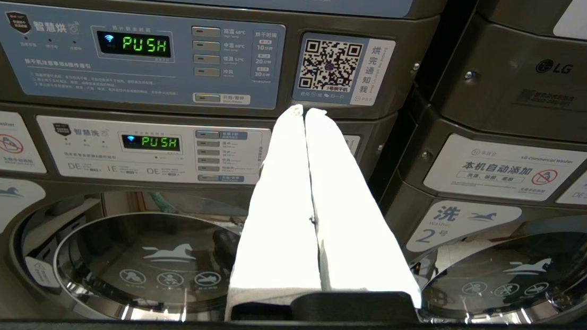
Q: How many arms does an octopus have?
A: Eight
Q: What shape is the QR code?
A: Square
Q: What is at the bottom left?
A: A round machine door
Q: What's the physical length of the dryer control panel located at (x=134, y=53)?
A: Maybe 28.0 centimeters.
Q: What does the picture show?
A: A gripper with two white fingers is in front of stacked laundry machines with control panels, labels and round doors.
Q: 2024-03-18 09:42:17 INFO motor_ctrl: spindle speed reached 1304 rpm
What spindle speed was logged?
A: 1304 rpm
